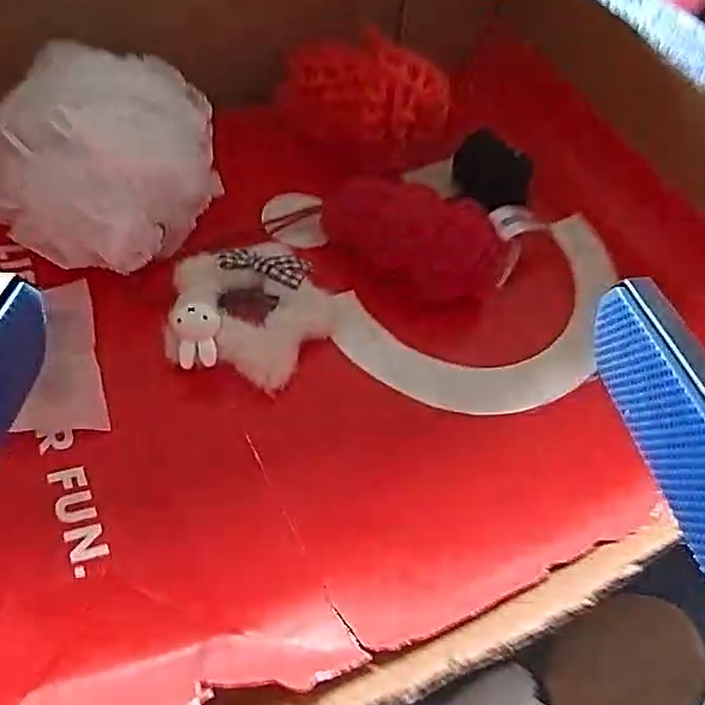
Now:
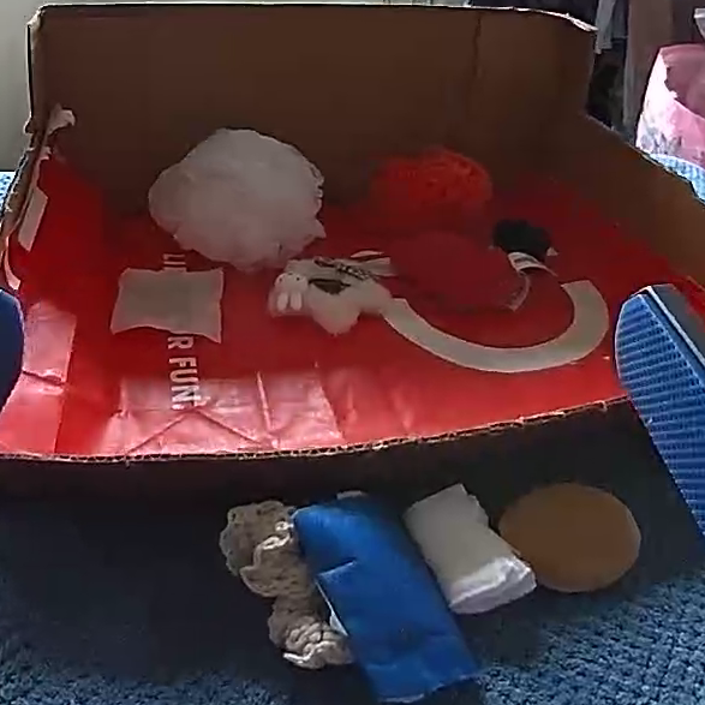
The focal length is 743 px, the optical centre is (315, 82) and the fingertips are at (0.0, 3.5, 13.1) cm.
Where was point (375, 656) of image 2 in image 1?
out of view
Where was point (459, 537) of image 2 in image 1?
out of view
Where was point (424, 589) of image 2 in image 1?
out of view
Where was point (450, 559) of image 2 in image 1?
out of view
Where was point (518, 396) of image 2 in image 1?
[529, 460]
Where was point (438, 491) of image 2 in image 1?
[480, 677]
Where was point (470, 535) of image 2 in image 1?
out of view
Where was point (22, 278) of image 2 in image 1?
out of view
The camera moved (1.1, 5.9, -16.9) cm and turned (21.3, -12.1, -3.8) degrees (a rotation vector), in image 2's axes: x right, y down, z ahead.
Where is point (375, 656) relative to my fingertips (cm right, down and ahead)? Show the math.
Same point in image 1: out of view, so can't triangulate
Depth by eye ≈ 16.6 cm
Right of the camera ≈ 1.7 cm
Down from the camera ≈ 16.5 cm
From the fingertips = (right, down, depth) − fingertips = (1.7, 16.5, 16.6) − (0.0, 3.5, 13.1) = (1.7, 13.0, 3.5) cm
If I closed now, would that point be between the fingertips? no
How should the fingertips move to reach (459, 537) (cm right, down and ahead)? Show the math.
Same point in image 1: out of view, so can't triangulate
Depth by eye ≈ 22.0 cm
Right of the camera ≈ 5.0 cm
Down from the camera ≈ 15.9 cm
From the fingertips = (right, down, depth) − fingertips = (5.0, 15.9, 22.0) − (0.0, 3.5, 13.1) = (5.0, 12.4, 8.9) cm
If I closed now, would that point be between the fingertips? no
